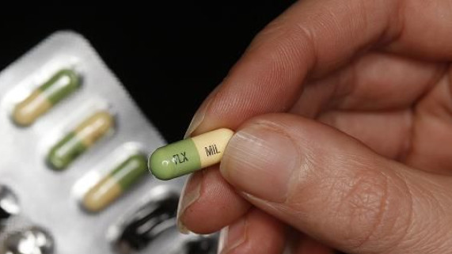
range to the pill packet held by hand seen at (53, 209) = 263 mm
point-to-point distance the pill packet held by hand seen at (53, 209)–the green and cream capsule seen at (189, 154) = 69 mm
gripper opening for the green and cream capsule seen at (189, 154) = 6 mm
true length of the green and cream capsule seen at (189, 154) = 18 mm
